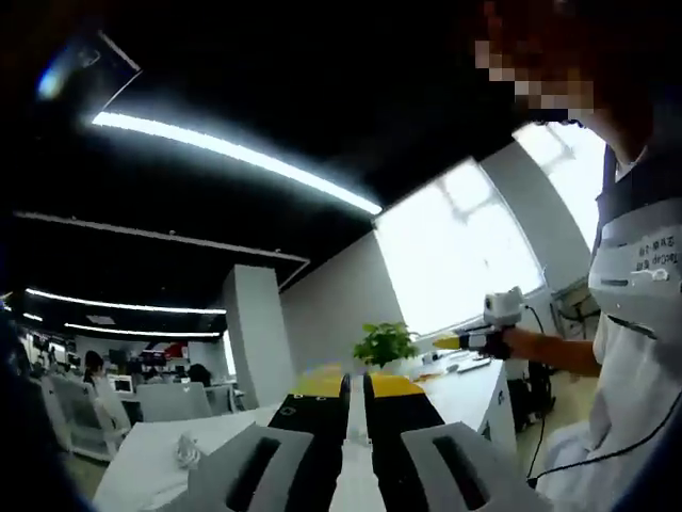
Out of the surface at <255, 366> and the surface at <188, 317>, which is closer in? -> surface at <255, 366>
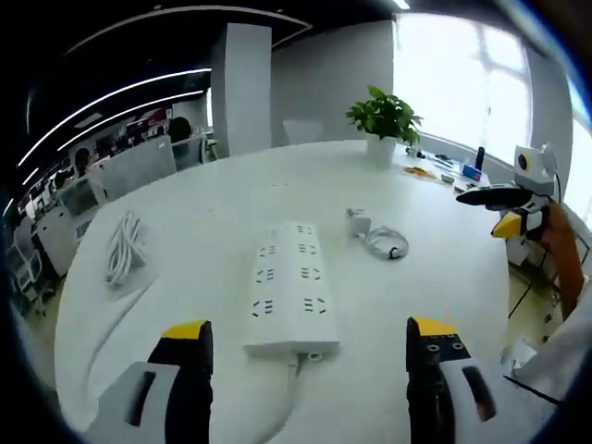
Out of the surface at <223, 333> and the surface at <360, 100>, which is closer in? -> surface at <223, 333>
